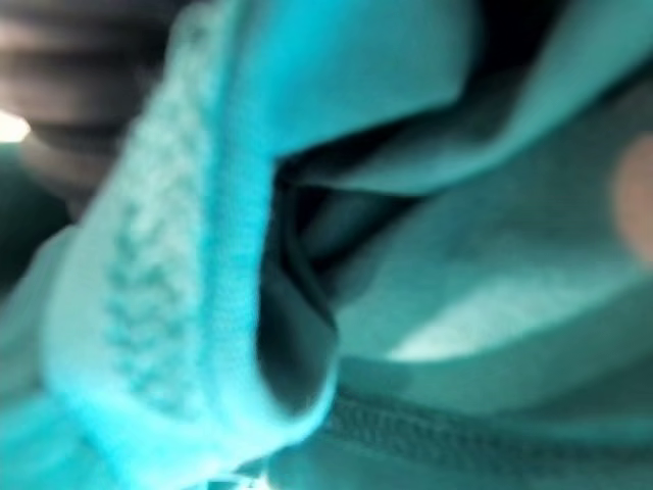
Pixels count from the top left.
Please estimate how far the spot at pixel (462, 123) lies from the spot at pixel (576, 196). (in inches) Around 1.0 inches.
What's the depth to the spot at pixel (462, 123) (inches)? Around 2.4 inches.
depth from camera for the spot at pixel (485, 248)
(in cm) Around 6.5 centimetres.
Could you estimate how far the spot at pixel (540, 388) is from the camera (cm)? Around 7.5 centimetres.
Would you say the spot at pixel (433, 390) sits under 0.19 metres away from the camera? Yes.
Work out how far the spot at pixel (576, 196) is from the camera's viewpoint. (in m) Around 0.061 metres.
